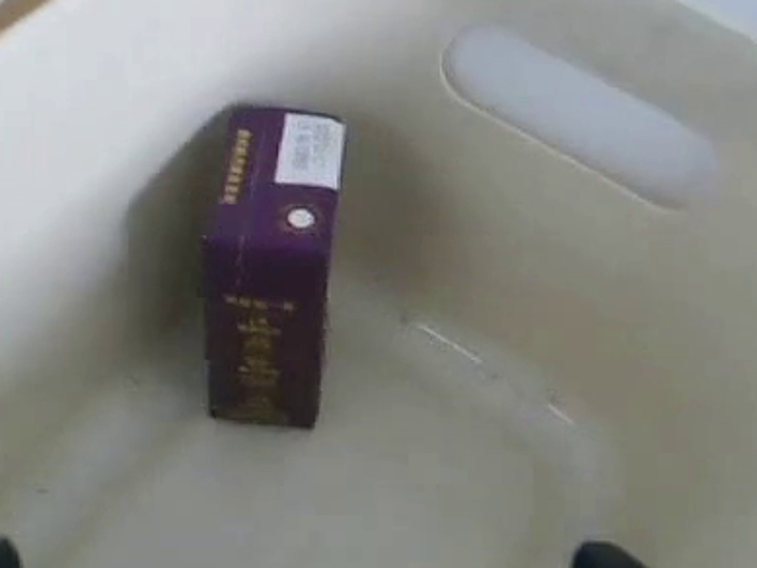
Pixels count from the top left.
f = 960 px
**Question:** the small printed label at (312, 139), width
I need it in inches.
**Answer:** I'd put it at 0.6 inches.

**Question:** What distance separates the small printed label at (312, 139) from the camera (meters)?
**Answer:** 0.238 meters from the camera.

